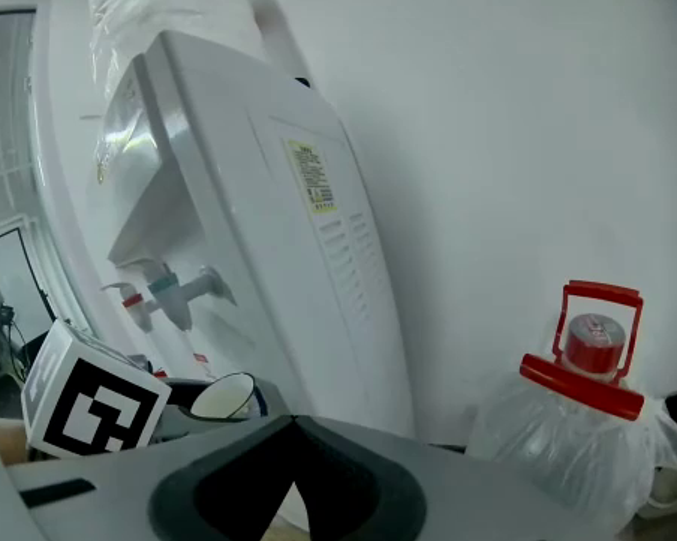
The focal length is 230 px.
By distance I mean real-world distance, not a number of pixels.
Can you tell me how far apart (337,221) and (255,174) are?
11.2 centimetres

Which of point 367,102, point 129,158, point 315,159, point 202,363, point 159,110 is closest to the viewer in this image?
point 159,110

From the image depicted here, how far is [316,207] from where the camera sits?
0.202 metres

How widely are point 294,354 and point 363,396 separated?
0.430ft

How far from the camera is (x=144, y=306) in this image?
0.660 feet

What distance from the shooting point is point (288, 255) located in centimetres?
15.5

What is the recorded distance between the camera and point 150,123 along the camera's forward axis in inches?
4.12

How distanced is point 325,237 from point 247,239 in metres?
0.093

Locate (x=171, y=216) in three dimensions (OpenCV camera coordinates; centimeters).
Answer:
(-13.8, -5.0, 15.9)

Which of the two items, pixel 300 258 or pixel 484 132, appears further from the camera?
pixel 484 132

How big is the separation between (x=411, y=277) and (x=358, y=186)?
162 mm

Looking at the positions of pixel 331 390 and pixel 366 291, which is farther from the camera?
pixel 366 291

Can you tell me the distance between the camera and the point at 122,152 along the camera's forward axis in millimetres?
124

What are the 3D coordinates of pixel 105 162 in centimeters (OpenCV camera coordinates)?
(-21.4, -11.3, 14.0)

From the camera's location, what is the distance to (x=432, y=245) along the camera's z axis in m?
0.337

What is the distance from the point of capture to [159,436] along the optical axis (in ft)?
0.313

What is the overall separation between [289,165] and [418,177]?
21.1cm

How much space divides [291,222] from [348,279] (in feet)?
0.312

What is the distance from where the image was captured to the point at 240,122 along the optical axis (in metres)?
0.133

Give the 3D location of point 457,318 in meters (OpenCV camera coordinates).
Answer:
(0.198, 0.074, 0.355)

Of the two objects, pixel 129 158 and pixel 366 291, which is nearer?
pixel 129 158

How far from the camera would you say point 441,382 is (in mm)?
397

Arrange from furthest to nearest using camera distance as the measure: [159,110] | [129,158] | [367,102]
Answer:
1. [367,102]
2. [129,158]
3. [159,110]
